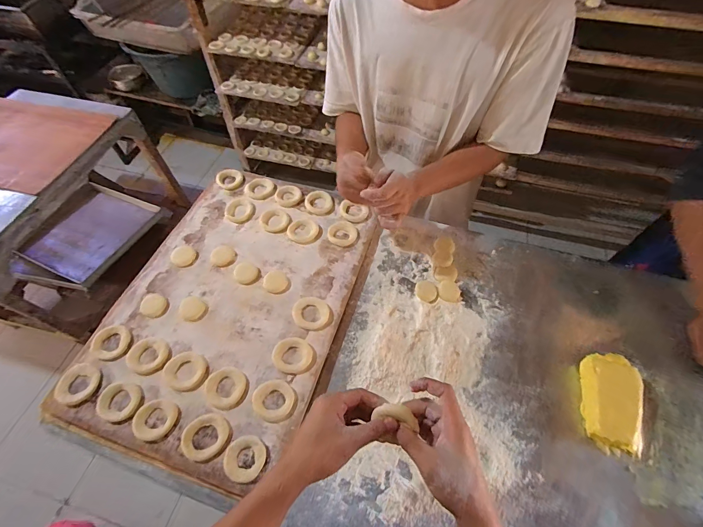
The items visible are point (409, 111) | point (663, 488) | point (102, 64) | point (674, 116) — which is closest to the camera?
point (663, 488)

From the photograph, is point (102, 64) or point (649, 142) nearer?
point (649, 142)

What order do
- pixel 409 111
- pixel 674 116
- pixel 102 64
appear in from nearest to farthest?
1. pixel 409 111
2. pixel 674 116
3. pixel 102 64

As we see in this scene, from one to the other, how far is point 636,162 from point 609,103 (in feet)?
1.294

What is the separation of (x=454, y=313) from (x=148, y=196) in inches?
72.20

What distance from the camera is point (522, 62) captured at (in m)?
0.576

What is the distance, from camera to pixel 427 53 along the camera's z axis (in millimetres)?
614

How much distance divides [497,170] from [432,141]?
1053mm

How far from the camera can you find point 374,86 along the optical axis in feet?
2.281

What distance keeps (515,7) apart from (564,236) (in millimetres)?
1649

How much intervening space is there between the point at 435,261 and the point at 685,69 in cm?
104.5

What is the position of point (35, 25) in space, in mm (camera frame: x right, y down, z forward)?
(-1558, -1177, 1682)

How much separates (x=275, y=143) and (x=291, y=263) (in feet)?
5.025

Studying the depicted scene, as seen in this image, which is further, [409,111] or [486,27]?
[409,111]

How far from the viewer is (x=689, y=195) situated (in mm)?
619

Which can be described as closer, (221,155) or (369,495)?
(369,495)

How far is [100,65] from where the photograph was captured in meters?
2.004

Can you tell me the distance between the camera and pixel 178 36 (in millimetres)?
1597

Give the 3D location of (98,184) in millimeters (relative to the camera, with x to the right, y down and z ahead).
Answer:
(-1325, -412, 1781)

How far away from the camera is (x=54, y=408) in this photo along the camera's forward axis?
557 mm

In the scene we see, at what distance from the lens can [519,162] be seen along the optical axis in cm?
155.8

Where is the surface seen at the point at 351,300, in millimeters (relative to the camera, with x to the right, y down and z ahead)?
(0, 75, 681)

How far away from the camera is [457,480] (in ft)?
1.133
